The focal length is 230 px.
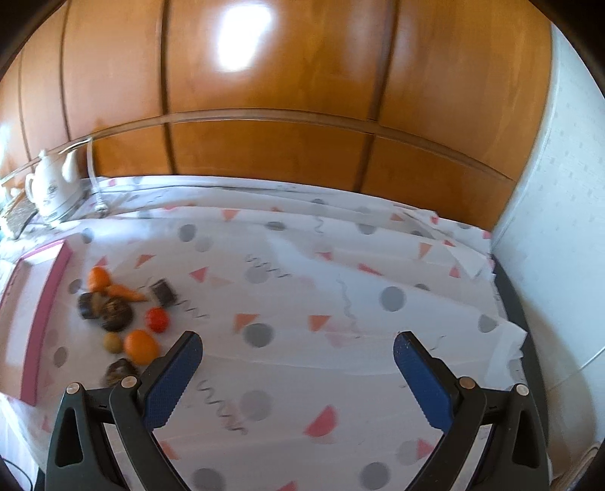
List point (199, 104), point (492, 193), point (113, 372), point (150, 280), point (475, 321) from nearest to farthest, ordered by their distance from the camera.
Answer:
1. point (113, 372)
2. point (475, 321)
3. point (150, 280)
4. point (199, 104)
5. point (492, 193)

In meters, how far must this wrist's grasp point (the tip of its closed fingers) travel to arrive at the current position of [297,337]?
0.126

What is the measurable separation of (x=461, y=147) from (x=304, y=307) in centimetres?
41.3

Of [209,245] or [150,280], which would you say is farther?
[209,245]

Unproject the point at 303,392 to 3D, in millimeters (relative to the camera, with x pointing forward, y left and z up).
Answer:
(205, -6, -127)

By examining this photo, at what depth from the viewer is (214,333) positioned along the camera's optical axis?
239 mm

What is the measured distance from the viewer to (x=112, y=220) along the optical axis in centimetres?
31.3

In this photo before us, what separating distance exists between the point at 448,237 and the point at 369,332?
25.1 centimetres

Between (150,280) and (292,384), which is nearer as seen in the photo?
(292,384)

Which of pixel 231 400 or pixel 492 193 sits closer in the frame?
pixel 231 400

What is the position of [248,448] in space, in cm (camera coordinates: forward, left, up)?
(15.8, 4.4, -16.8)

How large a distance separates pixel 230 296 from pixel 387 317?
0.194 metres

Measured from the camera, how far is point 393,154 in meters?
0.365

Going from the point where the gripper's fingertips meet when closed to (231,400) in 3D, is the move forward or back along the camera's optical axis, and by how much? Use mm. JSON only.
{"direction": "forward", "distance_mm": 61}

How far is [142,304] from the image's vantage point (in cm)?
24.8

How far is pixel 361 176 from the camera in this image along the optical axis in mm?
407

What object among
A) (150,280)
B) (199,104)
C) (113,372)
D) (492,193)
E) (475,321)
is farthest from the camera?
(492,193)

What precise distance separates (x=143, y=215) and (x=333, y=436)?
0.418m

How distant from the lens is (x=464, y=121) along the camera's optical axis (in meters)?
0.284

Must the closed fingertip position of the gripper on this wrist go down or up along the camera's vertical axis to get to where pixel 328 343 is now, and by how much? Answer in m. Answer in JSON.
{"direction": "down", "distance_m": 0.052}

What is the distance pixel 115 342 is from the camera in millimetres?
190

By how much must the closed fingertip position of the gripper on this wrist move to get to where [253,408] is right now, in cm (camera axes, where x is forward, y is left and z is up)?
(5.8, 4.3, -10.2)

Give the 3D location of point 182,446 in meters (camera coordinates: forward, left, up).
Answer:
(0.145, 0.107, -0.170)

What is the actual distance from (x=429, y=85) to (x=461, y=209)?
279 mm

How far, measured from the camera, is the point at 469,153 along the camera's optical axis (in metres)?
0.324

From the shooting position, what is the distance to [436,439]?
16.3 centimetres

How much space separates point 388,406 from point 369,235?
236mm
